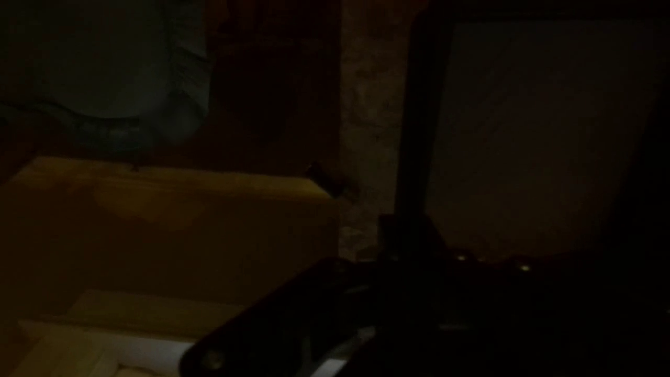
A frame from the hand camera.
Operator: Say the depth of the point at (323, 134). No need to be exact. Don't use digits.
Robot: Ninety-one centimetres.
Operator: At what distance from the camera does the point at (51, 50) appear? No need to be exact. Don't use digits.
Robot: Forty centimetres.
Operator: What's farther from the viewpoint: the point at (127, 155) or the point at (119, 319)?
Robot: The point at (127, 155).
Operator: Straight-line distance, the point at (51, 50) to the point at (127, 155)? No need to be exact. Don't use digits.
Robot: Sixty-nine centimetres.
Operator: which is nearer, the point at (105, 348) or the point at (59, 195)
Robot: The point at (105, 348).
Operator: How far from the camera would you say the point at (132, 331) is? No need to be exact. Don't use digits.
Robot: Sixty-one centimetres.
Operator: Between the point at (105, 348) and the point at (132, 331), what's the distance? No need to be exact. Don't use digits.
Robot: Seven centimetres.
